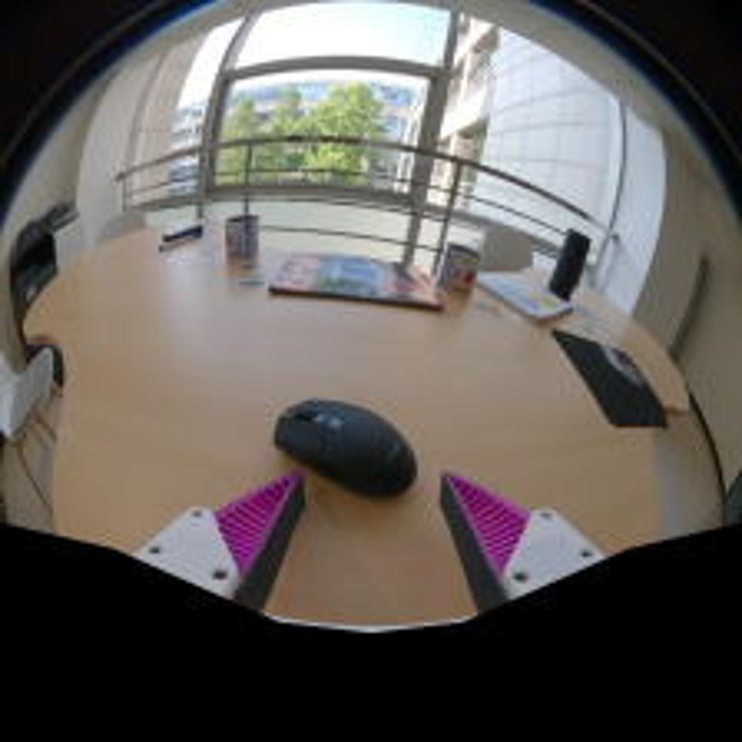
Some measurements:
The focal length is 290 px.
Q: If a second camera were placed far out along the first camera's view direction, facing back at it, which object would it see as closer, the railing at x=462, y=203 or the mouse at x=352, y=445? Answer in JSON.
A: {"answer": "the railing"}
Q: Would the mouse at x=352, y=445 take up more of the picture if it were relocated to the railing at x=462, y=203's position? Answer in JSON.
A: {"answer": "no"}
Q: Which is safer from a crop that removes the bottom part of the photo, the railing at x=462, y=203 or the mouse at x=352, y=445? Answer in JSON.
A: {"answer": "the railing"}
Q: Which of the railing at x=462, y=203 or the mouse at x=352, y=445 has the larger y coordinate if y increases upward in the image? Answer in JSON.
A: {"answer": "the railing"}
